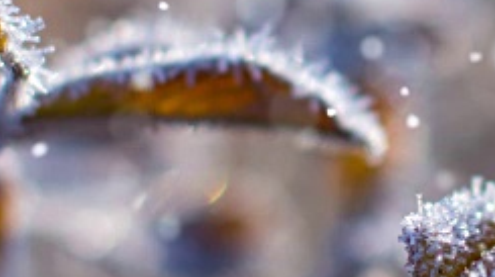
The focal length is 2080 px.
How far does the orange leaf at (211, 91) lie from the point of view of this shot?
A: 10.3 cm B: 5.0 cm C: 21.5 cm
C
